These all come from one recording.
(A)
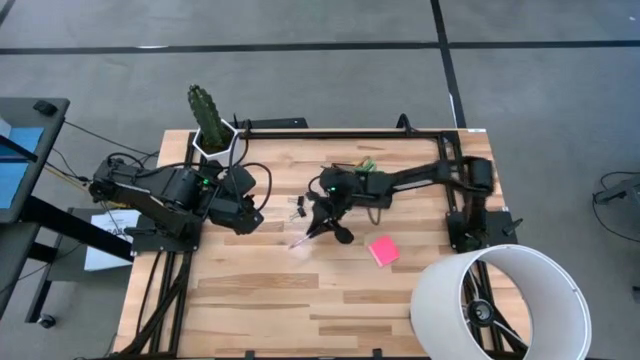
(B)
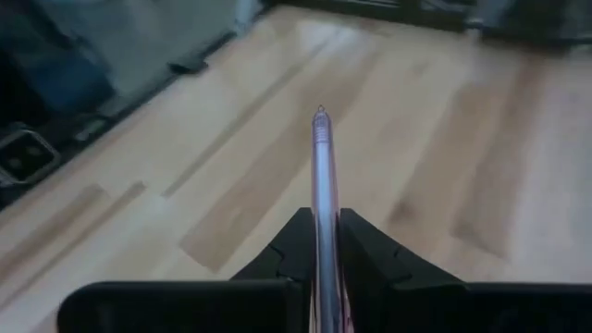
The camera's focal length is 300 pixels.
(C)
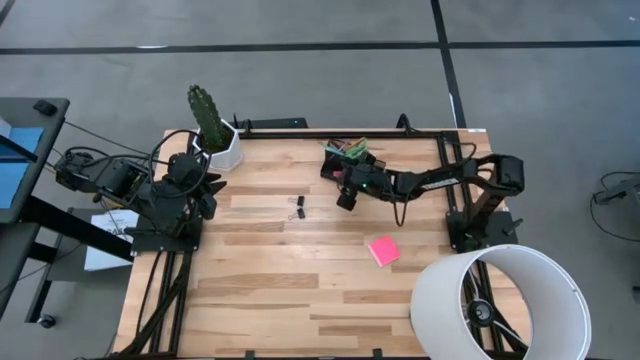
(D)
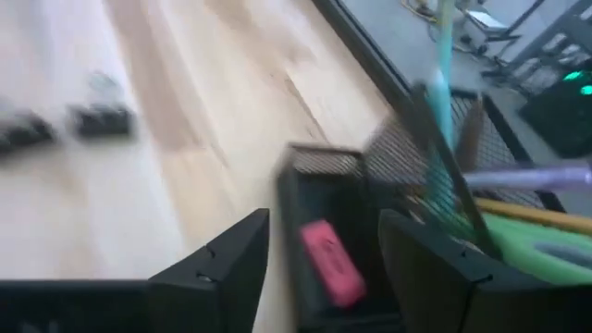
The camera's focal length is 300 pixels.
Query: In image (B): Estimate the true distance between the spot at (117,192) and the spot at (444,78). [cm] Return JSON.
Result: {"estimate_cm": 37.1}
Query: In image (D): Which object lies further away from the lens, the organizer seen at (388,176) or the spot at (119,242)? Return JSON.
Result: {"estimate": "organizer seen at (388,176)"}
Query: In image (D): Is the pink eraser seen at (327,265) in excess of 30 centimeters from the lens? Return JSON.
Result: {"estimate": false}
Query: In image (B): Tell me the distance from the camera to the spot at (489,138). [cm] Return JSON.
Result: {"estimate_cm": 27.8}
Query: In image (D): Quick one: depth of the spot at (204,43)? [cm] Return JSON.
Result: {"estimate_cm": 25.5}
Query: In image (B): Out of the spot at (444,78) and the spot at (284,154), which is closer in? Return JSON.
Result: {"estimate": "spot at (284,154)"}
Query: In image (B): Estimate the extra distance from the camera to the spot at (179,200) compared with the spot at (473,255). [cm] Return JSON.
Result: {"estimate_cm": 6.3}
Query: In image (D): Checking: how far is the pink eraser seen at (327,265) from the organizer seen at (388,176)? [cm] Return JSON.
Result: {"estimate_cm": 6.7}
